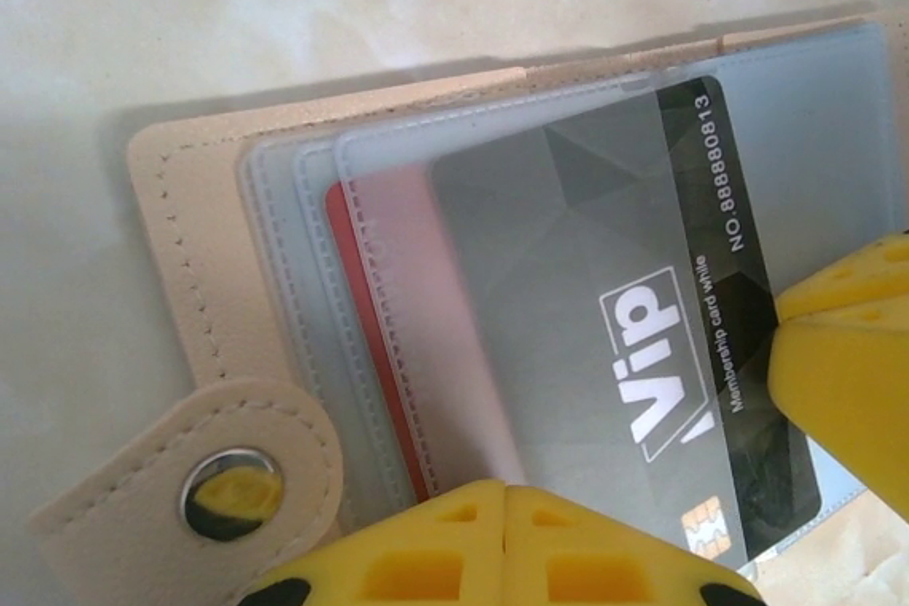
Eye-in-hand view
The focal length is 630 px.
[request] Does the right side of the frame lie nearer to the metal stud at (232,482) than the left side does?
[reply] No
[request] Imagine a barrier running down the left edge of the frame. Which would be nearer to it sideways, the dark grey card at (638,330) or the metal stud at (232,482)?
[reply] The metal stud
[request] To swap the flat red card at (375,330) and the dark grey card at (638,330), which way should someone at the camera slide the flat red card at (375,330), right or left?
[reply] Right
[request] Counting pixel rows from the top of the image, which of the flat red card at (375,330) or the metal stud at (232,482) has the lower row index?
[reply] The flat red card
